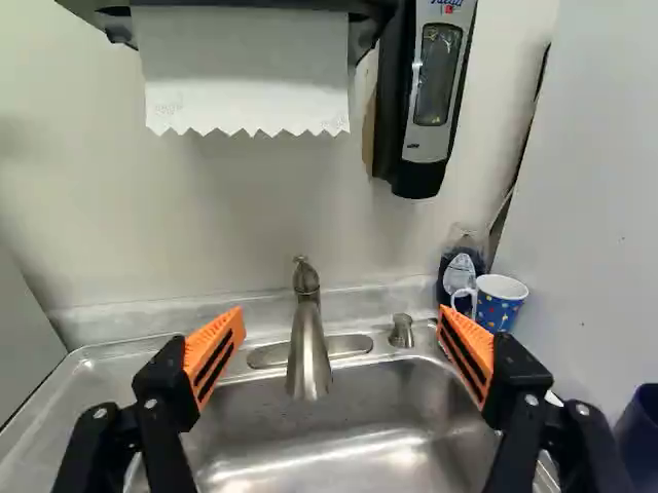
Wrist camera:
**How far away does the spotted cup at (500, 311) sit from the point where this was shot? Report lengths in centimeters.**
46.0 centimeters.

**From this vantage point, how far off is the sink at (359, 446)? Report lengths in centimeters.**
52.4 centimeters.

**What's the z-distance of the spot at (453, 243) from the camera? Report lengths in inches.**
22.0 inches.

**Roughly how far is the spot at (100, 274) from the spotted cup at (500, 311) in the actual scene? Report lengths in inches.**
30.8 inches.

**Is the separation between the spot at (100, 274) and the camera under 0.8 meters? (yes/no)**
Yes.

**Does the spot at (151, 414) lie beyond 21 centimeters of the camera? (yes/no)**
No.

